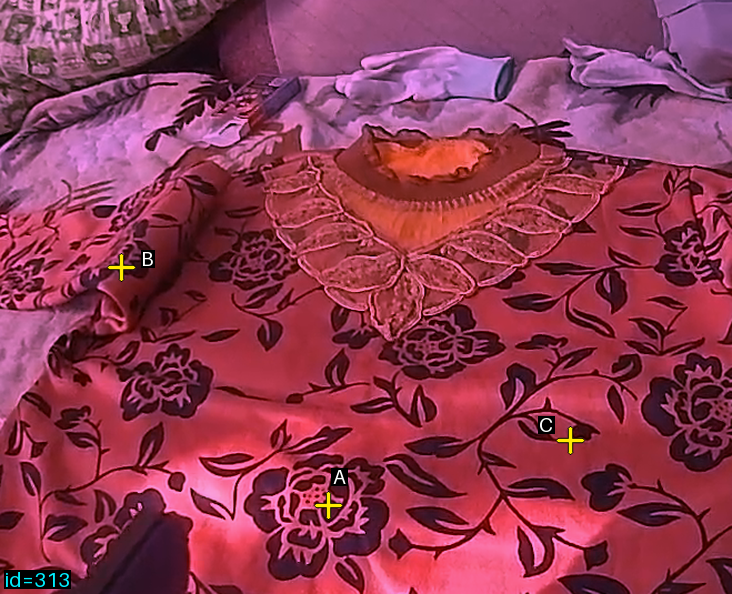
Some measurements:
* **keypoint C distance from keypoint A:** 12.6 centimetres
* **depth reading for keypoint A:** 32.4 centimetres
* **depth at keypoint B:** 46.5 centimetres
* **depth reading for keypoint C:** 32.8 centimetres
